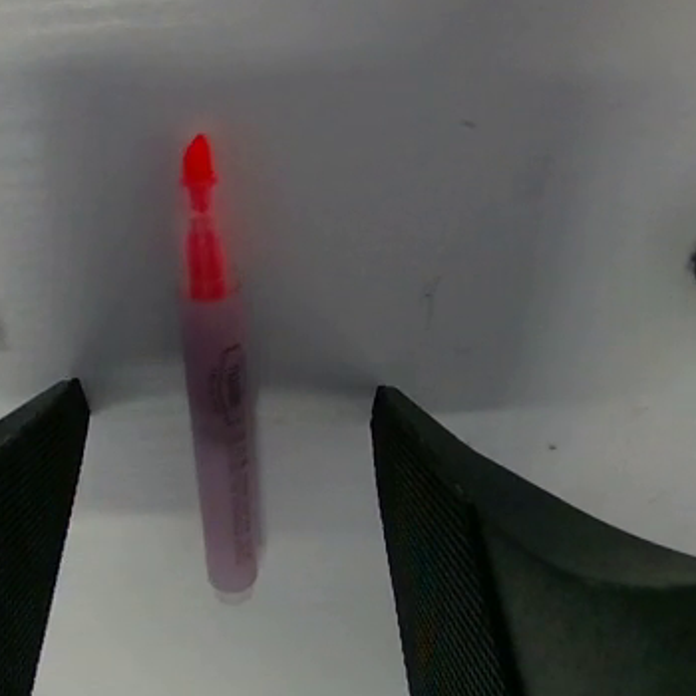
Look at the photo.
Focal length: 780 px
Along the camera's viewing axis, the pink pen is 5.8 inches out.
